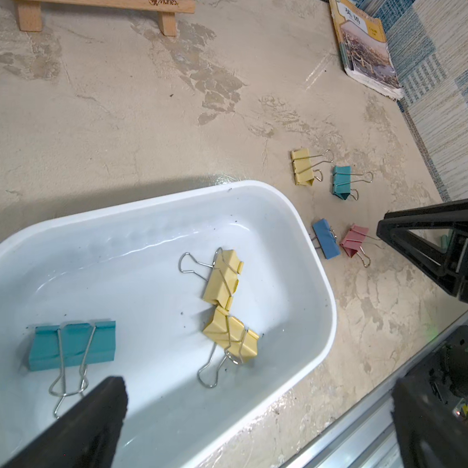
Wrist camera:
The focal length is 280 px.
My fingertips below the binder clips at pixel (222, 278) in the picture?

yes

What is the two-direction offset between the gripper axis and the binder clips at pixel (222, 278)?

left 3.8 cm / down 7.1 cm

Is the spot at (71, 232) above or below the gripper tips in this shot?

above

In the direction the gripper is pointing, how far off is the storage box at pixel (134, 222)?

13.1 cm

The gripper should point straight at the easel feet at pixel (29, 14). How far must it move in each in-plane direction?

left 22.8 cm / up 14.3 cm

